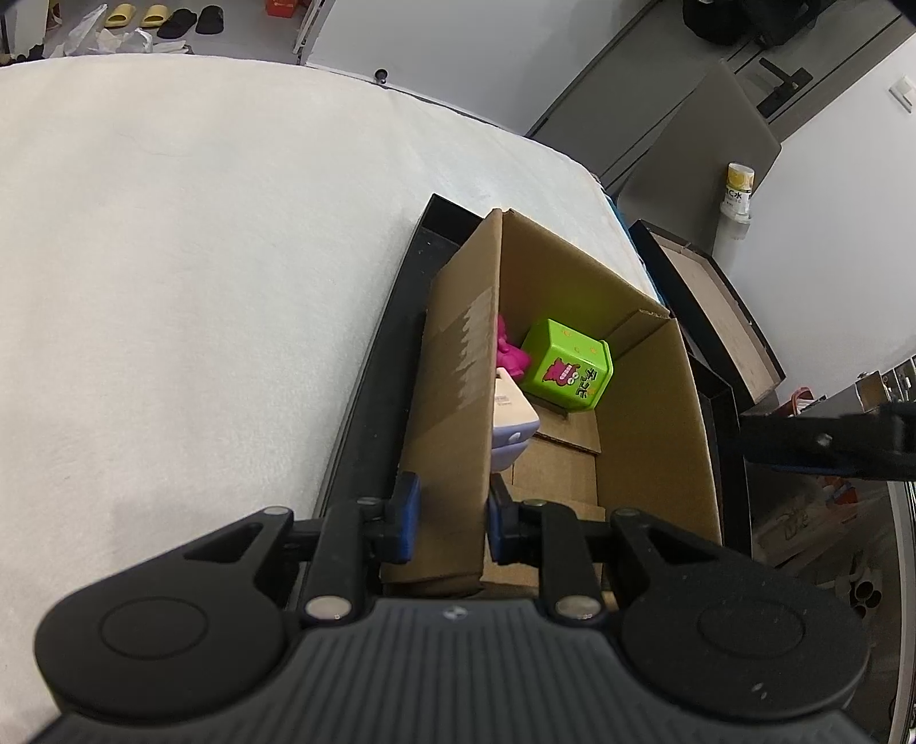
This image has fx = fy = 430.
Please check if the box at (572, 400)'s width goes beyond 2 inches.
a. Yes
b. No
a. Yes

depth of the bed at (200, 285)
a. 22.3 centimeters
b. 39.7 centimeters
a. 22.3 centimeters

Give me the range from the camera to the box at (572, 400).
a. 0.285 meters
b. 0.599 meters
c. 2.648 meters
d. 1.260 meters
a. 0.285 meters

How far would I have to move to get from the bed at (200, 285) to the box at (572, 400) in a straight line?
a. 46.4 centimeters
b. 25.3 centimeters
b. 25.3 centimeters

